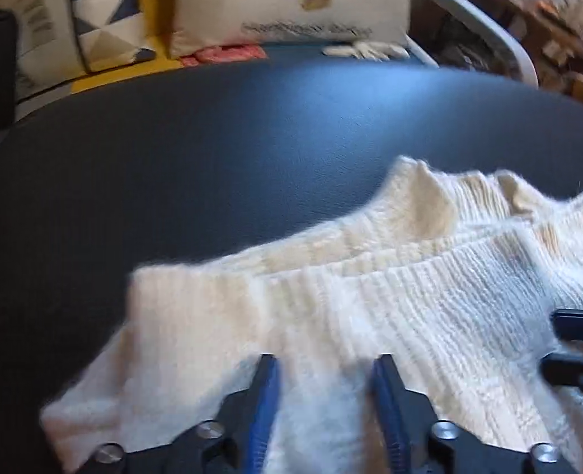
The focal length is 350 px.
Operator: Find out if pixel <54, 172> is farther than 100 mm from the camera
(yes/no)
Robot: Yes.
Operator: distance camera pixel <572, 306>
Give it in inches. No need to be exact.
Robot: 5 in from the camera.
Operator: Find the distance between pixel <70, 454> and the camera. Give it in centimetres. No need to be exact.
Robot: Its depth is about 9 cm.
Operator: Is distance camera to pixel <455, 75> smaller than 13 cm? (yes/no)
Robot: No.
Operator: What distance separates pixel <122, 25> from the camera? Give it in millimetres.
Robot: It's roughly 453 mm from the lens.
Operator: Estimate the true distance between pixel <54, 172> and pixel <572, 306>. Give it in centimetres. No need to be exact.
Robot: roughly 30 cm
